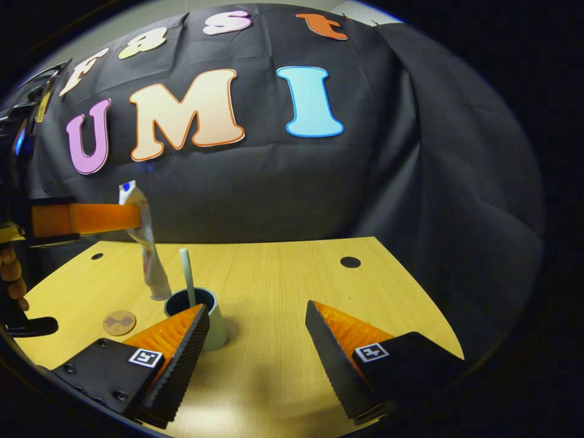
- Camera distance of the spot at (178, 344) (centimetres)? Answer in a sentence.
- The depth is 7.2 cm.
- Report the depth value at the spot at (348, 133). Measure in centimetres. Tell me briefly.
- Roughly 50.6 cm.
- depth check: the spot at (270, 209) vs the spot at (242, 371), which is farther
Answer in a sentence.
- The more distant is the spot at (270, 209).
- what is distance of the spot at (93, 270) to the camera
Measure in centimetres. Tell me briefly.
- Close to 33.8 cm.
- Is distance camera to the spot at (311, 141) smaller than 20 cm? True or false?
- false
- I'd like to know the distance between the spot at (242, 371) and the spot at (151, 345). Measure in centimetres. Tell me briefly.
- About 20.9 cm apart.
